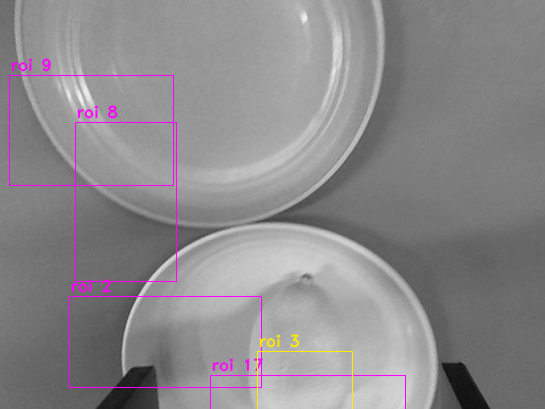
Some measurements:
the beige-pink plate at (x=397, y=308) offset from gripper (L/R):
0.052 m right.
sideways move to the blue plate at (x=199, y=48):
0.062 m left.
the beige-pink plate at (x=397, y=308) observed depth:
0.290 m.
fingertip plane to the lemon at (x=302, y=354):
0.086 m.
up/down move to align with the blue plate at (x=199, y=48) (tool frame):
0.130 m up.
